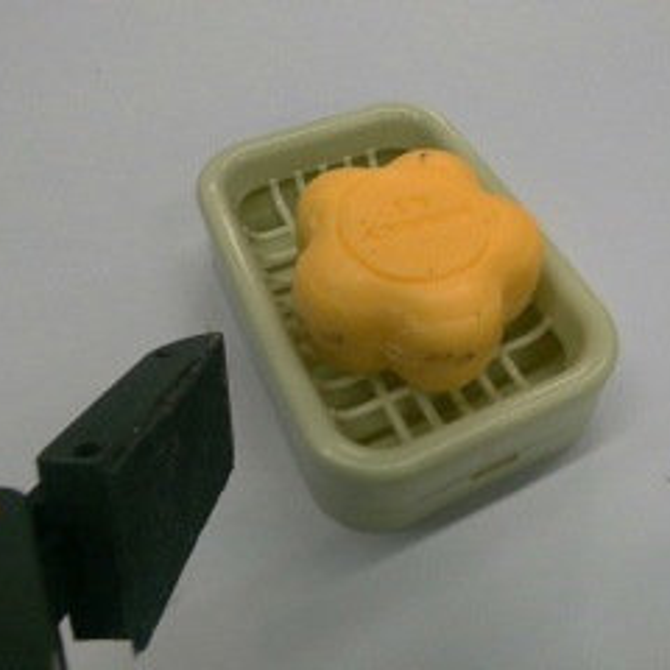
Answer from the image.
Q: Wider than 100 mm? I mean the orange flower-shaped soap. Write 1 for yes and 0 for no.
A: 0
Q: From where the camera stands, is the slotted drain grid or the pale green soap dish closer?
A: The pale green soap dish
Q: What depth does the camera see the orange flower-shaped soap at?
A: Approximately 142 mm
